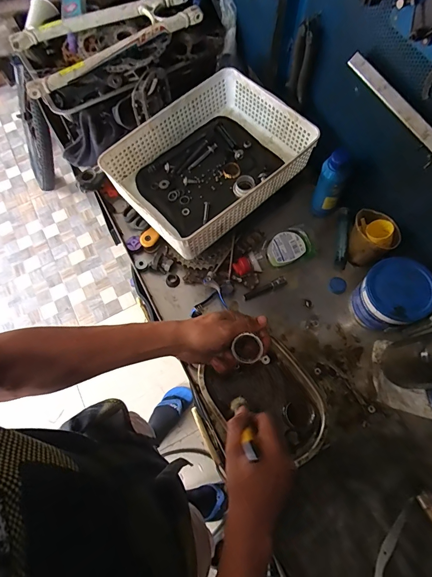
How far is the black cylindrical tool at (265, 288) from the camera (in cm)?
62.6
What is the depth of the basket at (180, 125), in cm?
63.4
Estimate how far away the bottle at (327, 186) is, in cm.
60.4
